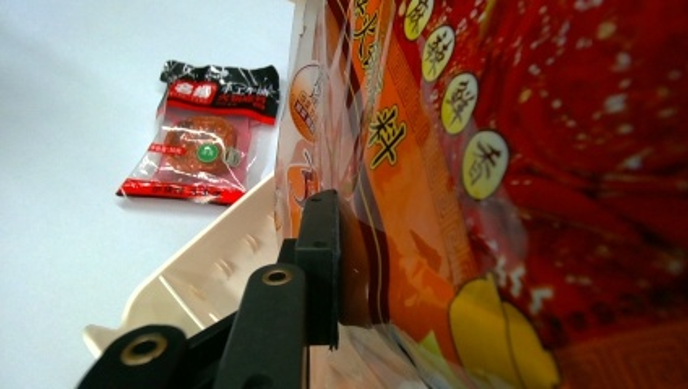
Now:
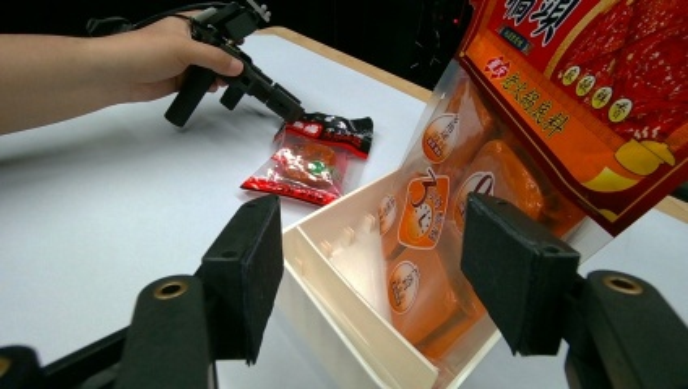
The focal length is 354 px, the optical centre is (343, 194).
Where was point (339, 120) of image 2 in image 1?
[237, 73]
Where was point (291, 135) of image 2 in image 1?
[174, 108]
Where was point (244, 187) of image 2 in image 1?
[120, 194]
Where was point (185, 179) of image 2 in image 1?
[48, 189]
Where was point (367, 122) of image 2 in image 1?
[270, 72]
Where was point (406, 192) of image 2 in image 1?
[299, 201]
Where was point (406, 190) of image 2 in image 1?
[299, 199]
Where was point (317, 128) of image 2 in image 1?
[209, 90]
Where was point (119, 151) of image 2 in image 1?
out of view
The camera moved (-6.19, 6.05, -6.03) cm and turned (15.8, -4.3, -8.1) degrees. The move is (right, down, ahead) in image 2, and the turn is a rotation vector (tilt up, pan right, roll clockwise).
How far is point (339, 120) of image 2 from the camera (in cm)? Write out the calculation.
Match in image 1: (237, 73)
Lens distortion: small
With the camera's turn undone = (237, 73) rotated by (-15.8, 4.3, 8.1) degrees = (281, 165)
Shift in x = 281 − 339 = -58 px
Pixels from centre = 281 − 343 = -62 px
Depth = (focal length × move right − pixels from centre × move ahead) / shift = (354 × (-6.19) − (-62) × (-6.03)) / (-58) = (-2191.26 − 373.86) / (-58) = -2565.12 / (-58) = 44.2 cm
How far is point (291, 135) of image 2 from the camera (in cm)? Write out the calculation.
Match in image 1: (174, 108)
Lens distortion: small
With the camera's turn undone = (174, 108) rotated by (-15.8, 4.3, 8.1) degrees = (217, 189)
Shift in x = 217 − 291 = -74 px
Pixels from centre = 217 − 343 = -126 px
Depth = (focal length × move right − pixels from centre × move ahead) / shift = (354 × (-6.19) − (-126) × (-6.03)) / (-74) = (-2191.26 − 759.78) / (-74) = -2951.04 / (-74) = 39.9 cm
